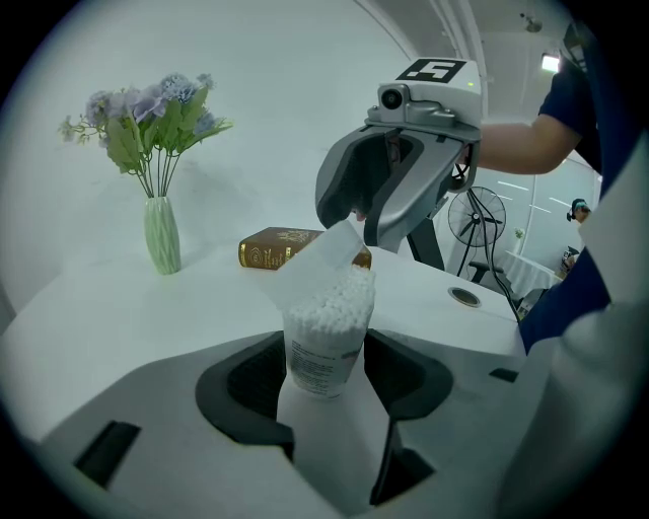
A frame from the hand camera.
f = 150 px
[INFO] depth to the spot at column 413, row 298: 21.9 centimeters
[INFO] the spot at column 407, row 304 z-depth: 20.3 centimeters
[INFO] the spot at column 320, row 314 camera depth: 6.5 centimeters
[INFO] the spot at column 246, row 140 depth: 33.4 centimeters
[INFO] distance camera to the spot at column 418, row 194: 7.0 centimeters
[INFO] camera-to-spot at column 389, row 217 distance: 7.1 centimeters
